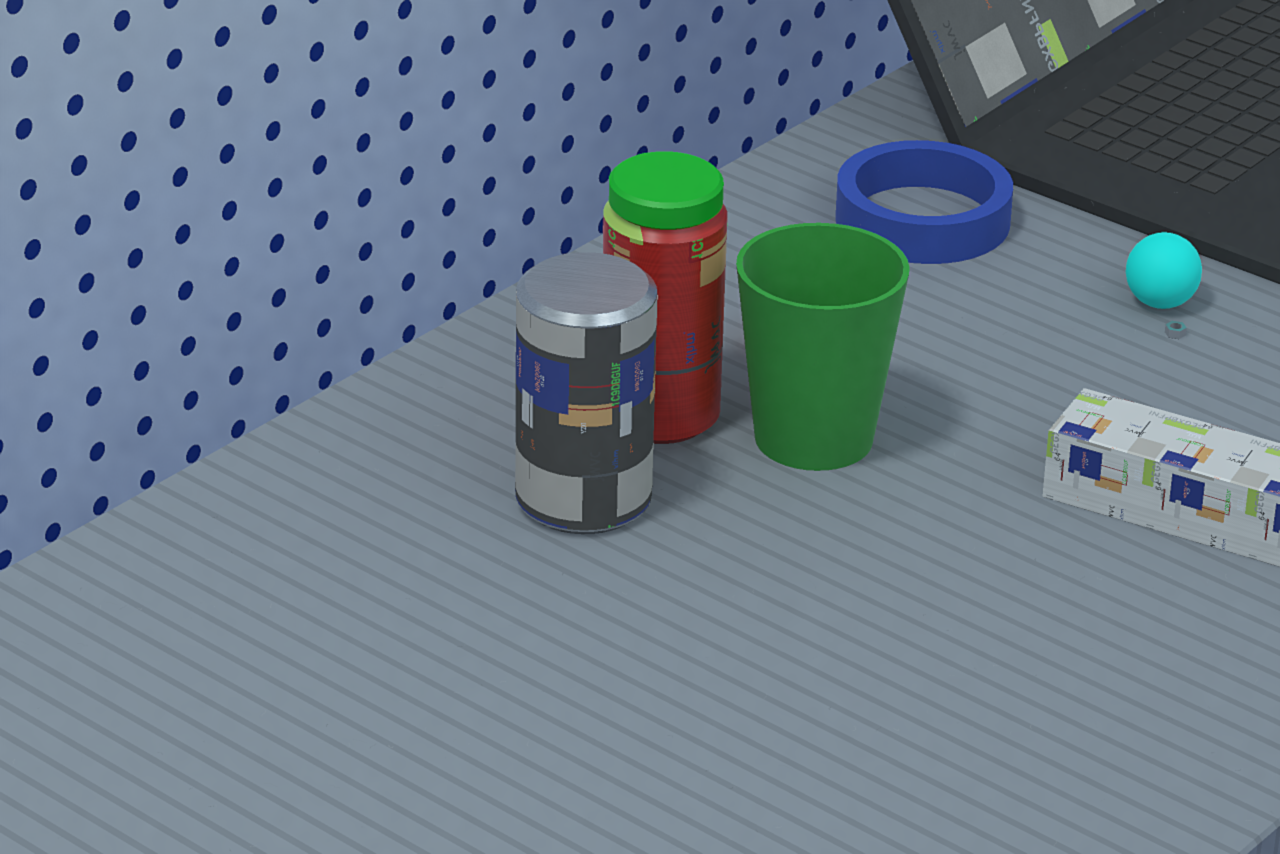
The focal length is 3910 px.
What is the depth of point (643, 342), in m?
1.824
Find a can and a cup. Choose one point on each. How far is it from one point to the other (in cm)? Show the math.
Can: pixel (585, 392), depth ≈ 182.2 cm
Cup: pixel (819, 339), depth ≈ 186.9 cm
Gap across the image ≈ 11.4 cm
Depth gap = 186.9 - 182.2 = 4.7 cm
Distance = √(gap across the image² + depth gap²) = √(11.4² + 4.7²) = 12.3 cm
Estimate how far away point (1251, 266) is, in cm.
208.9
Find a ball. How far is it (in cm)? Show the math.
Location: (1163, 270)
Opposite edges: (1126, 271), (1201, 271)
Span in the image = 1201 - 1126 = 75 px
Actual span ≈ 3.9 cm
Distance from the camera = focal length × actual span / span in the image = 3910 × 3.9 / 75 = 203.3 cm
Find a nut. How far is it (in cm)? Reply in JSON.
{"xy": [1175, 329], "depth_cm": 203.3}
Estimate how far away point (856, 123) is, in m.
2.230
